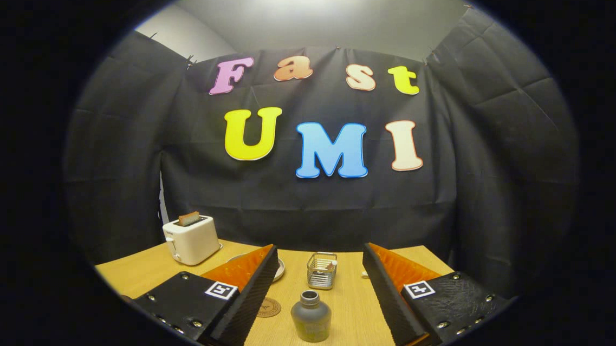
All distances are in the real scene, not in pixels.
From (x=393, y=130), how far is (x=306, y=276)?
802 mm

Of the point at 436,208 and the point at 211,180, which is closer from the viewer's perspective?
the point at 436,208

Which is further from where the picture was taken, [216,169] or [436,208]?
[216,169]

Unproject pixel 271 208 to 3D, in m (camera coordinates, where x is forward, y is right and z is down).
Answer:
(0.811, -0.176, 0.192)

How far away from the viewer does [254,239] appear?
0.807 m

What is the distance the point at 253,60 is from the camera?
91.6 centimetres

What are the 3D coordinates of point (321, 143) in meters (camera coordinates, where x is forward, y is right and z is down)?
(0.812, 0.059, -0.159)

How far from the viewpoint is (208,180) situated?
85.6 cm

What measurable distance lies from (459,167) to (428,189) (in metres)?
0.216

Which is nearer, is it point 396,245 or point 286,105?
point 396,245

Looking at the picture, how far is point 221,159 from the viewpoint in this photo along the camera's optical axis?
84.9 centimetres

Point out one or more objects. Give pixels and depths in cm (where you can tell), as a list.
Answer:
- flat round brown coaster [268,308]
- small grey round-shouldered bottle [310,315]
- white two-slot toaster [192,239]: 48.4 cm
- light wooden table [352,321]
- small square wire-mesh basket [322,270]
- black cloth wall [487,164]

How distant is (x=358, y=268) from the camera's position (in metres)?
0.484

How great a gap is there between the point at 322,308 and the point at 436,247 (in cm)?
77.1

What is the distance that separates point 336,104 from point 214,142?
0.685 m

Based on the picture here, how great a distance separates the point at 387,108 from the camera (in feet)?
2.661

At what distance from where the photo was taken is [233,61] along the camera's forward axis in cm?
92.6

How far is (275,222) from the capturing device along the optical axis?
0.804m
